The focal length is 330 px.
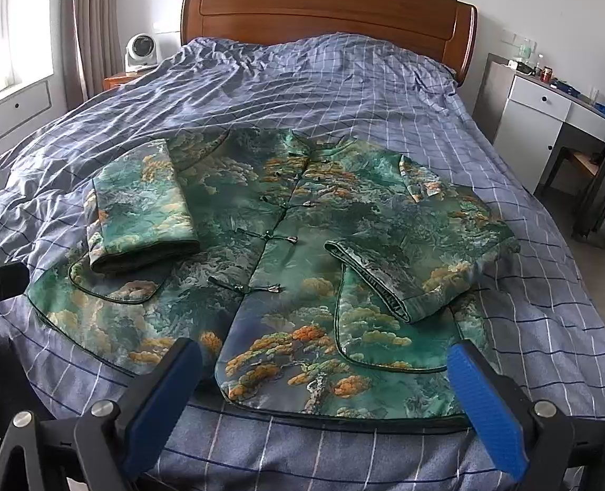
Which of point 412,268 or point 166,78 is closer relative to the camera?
point 412,268

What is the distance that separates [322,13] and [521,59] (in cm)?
134.2

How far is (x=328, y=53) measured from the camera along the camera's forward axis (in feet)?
4.854

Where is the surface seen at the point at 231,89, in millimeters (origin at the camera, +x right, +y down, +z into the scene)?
(-291, -617, 1174)

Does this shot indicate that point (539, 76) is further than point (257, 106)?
Yes

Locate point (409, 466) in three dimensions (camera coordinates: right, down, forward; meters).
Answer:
(0.100, 0.216, 0.251)

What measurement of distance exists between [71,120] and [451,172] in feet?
3.841

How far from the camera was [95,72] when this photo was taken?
6.422 feet

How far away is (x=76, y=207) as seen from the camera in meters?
0.514

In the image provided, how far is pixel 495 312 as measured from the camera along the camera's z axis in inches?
15.69

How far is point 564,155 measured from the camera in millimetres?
1641

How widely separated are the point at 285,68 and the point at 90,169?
4.033 feet

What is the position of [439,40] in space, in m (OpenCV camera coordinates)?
(0.823, -1.280, 1.598)

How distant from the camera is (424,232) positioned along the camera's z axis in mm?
490

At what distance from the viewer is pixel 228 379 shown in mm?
294

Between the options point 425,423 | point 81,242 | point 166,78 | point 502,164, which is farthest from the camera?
point 166,78

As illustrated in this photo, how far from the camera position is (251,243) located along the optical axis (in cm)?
44.9

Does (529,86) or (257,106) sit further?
(529,86)

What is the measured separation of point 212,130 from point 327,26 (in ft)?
4.733

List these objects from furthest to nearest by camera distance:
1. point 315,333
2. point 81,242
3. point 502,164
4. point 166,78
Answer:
point 166,78 → point 502,164 → point 81,242 → point 315,333

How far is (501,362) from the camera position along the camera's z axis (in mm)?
336

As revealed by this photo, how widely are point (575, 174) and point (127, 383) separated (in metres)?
2.882

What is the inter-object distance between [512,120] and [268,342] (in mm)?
1904
